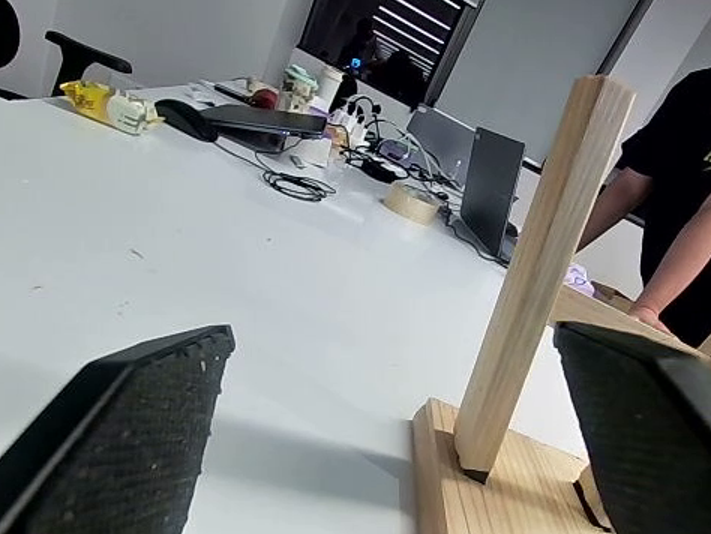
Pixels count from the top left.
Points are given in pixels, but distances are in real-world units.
How far is pixel (492,393) to pixel (333,411)?
4.1 in
Which sits further from the lens, pixel (357,414) or pixel (131,363)?
pixel (357,414)
Pixel (182,219) vs pixel (212,299), which is nearer the lens?
pixel (212,299)
Estimate the distance that separates pixel (131,363) and pixel (357,414).
9.5 in
Estimate, in the real 3D scene, the distance from pixel (255,363) to pixel (182,219).
8.4 in
What's the distance from my viewpoint to pixel (492,393)?
9.2 in
distance from camera to pixel (255,363)?
11.6 in
